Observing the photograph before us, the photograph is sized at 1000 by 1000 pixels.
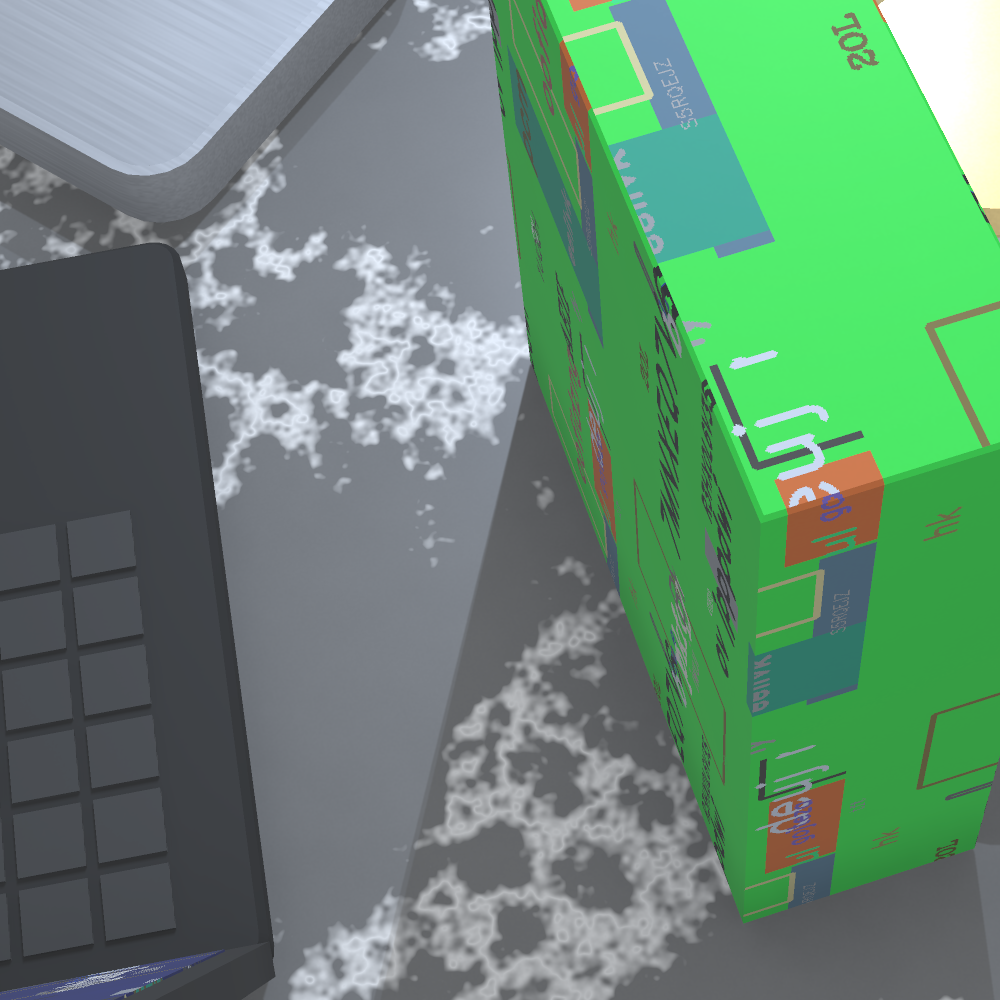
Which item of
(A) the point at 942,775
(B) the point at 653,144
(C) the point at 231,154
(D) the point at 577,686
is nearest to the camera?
(B) the point at 653,144

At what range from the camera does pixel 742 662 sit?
442 mm

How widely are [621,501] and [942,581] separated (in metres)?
0.125

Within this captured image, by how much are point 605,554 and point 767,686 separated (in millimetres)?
159

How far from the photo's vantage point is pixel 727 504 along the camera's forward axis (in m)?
0.408

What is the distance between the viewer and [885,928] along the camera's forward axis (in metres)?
0.548

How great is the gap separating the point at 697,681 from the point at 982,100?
14.2 cm

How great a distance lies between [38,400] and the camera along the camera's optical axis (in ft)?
2.037

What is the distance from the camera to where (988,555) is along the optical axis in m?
0.420

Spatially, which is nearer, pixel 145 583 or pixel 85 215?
pixel 145 583

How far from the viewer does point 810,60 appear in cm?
42.7

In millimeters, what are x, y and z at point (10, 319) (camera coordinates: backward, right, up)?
(-634, -129, 48)

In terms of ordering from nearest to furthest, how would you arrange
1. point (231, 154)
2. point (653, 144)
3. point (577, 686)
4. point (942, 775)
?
1. point (653, 144)
2. point (942, 775)
3. point (577, 686)
4. point (231, 154)

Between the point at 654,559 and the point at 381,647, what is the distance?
0.338 feet

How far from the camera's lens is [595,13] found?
436 mm

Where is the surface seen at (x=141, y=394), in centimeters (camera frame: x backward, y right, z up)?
(-62.0, -9.2, 2.7)

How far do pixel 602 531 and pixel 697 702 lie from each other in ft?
0.271

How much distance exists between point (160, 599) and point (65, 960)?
93mm

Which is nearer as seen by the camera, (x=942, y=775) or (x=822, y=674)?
(x=822, y=674)

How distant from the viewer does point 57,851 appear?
0.558 metres

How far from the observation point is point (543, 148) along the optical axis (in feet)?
1.614

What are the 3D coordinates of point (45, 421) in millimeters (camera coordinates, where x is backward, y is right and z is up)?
(-618, -117, 20)

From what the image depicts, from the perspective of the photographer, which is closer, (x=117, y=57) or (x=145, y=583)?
(x=145, y=583)
